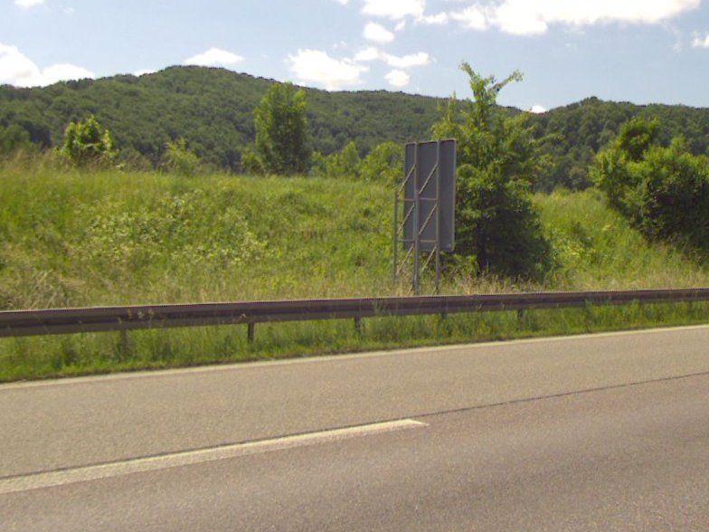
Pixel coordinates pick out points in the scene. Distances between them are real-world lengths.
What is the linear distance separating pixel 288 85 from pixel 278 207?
9.12 m

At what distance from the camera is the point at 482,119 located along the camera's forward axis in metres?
24.3

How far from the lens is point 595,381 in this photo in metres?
10.2

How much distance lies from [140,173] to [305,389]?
20710mm

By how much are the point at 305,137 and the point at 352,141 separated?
16.5 ft

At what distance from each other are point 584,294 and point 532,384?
844cm

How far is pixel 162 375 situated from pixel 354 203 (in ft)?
56.6

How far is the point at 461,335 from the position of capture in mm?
15132

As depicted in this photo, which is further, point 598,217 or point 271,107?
point 271,107

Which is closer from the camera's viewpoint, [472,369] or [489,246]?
[472,369]

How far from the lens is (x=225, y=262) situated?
2476cm

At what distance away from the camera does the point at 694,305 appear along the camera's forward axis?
2025 cm

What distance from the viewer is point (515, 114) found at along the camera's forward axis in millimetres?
25244

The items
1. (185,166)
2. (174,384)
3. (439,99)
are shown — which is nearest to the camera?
(174,384)

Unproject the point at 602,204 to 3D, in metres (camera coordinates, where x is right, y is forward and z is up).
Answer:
(8.76, 31.31, 2.10)

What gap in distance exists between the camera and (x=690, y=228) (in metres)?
31.1

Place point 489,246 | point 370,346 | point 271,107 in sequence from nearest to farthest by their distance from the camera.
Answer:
point 370,346 < point 489,246 < point 271,107

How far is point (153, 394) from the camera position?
9443 mm

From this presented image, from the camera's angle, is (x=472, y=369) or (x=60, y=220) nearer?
(x=472, y=369)

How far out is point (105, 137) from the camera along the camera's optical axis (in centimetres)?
3569

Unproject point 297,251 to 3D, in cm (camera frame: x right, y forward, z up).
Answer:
(-161, 2530, 38)

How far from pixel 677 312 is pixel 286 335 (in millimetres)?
9927

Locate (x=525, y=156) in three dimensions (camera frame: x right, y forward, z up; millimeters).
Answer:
(4725, 24466, 2894)
